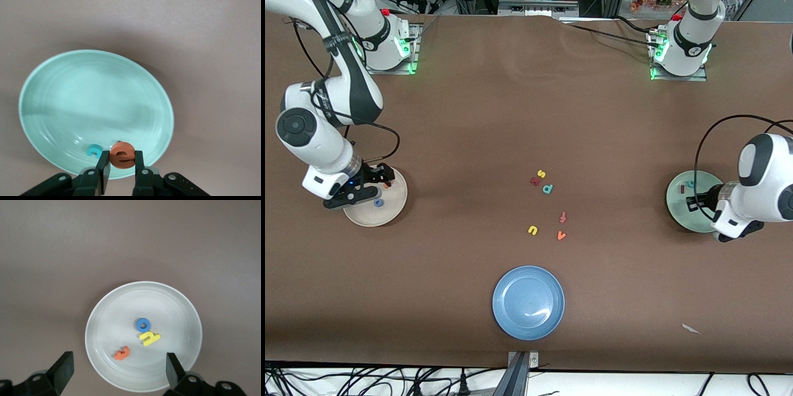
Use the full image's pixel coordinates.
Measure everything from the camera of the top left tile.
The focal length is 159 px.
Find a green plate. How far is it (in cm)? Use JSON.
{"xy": [74, 102], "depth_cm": 21.7}
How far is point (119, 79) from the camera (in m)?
0.200
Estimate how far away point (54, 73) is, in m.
0.192
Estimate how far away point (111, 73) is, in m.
0.196
